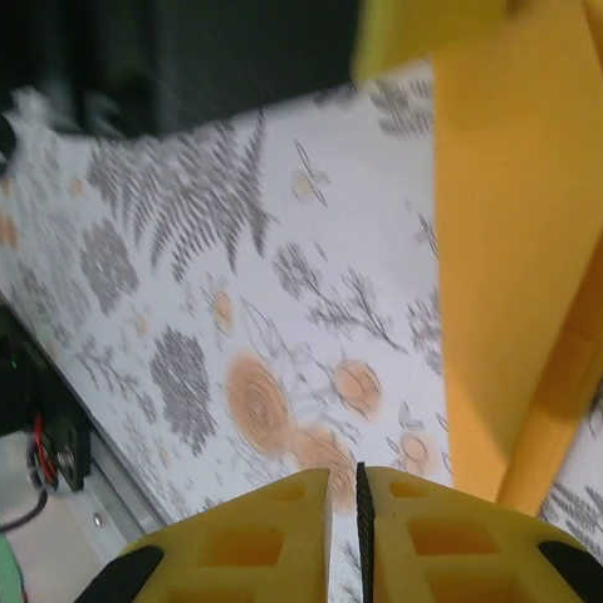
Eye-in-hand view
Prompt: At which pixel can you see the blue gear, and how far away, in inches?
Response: No blue gear in view.

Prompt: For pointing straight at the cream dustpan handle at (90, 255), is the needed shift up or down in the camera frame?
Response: No cream dustpan handle in this image.

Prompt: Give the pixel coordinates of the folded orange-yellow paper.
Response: (526, 251)

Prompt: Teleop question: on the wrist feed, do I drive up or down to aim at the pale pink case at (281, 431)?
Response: Not in the image.

